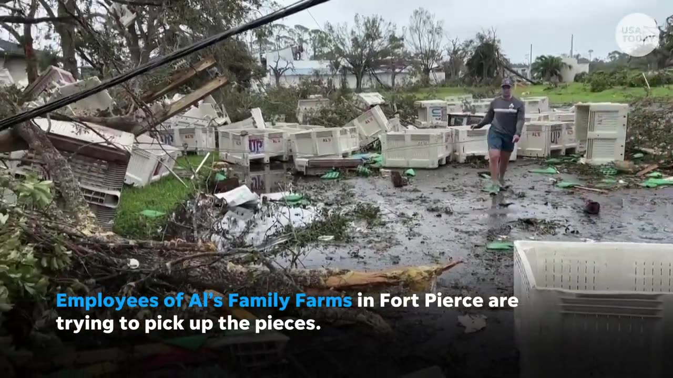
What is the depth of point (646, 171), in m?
9.219
